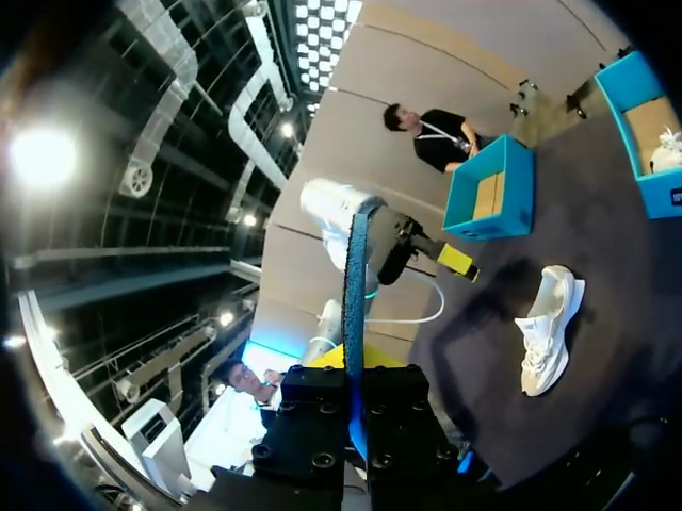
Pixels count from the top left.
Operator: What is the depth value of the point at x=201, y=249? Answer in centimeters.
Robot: Approximately 545.6 cm
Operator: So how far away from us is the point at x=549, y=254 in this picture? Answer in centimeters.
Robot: Approximately 42.9 cm
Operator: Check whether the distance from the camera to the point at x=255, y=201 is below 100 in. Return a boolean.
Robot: False
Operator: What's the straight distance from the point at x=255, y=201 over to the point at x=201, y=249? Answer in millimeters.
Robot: Approximately 2206 mm
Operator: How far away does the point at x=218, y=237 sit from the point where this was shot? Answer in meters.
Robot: Approximately 5.972 m
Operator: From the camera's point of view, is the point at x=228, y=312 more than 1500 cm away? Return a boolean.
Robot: False
